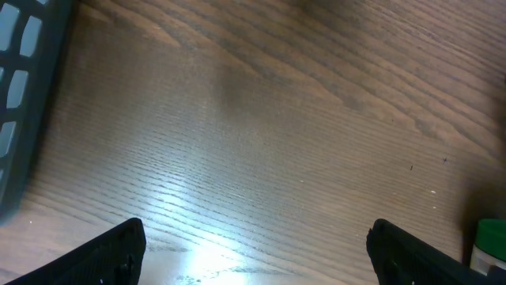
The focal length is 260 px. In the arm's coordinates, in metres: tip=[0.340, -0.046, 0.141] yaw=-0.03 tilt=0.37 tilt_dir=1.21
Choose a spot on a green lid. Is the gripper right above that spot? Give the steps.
Green lid: at (491, 234)
Spot straight below the gripper: (233, 161)
Offset right in the picture ≈ 0.254 m
Offset up in the picture ≈ -0.072 m
Picture right, in the arm's axes = (cos(yaw), sin(yaw)) = (cos(-0.03), sin(-0.03)) = (1.000, -0.030)
Picture up, in the arm's axes = (-sin(yaw), cos(yaw)) = (0.030, 1.000)
Move = offset right × picture right + offset up × picture up = 0.254 × (1.000, -0.030) + (-0.072) × (0.030, 1.000) = (0.252, -0.080) m
New position = tip + move = (0.340, -0.046) + (0.252, -0.080) = (0.592, -0.126) m
Distance to move = √(0.252² + (-0.080)²) = 0.264 m
Lined up (within 0.02 m)? 0.264 ≥ 0.02, so no
